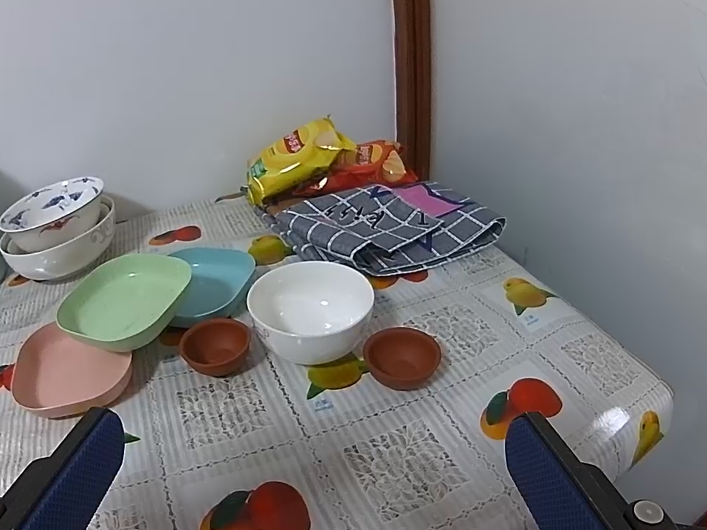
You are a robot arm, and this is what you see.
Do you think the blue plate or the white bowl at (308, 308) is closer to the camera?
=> the white bowl
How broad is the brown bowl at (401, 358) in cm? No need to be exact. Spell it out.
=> seven centimetres
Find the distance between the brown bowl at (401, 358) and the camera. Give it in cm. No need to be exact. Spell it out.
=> forty-three centimetres
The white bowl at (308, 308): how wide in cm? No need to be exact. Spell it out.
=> twelve centimetres
